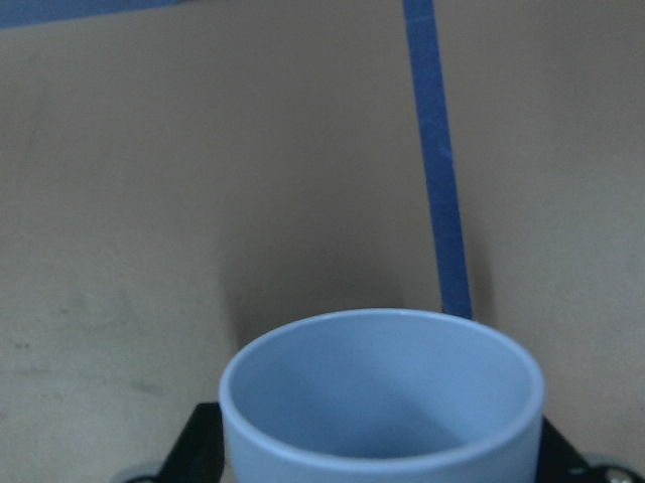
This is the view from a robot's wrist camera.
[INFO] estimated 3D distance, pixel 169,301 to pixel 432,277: 8.8 centimetres
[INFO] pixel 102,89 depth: 14.4 centimetres
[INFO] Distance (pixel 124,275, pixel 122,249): 0.9 centimetres
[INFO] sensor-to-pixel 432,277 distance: 15.8 centimetres
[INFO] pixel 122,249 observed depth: 15.0 centimetres
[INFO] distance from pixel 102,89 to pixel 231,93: 3.9 centimetres
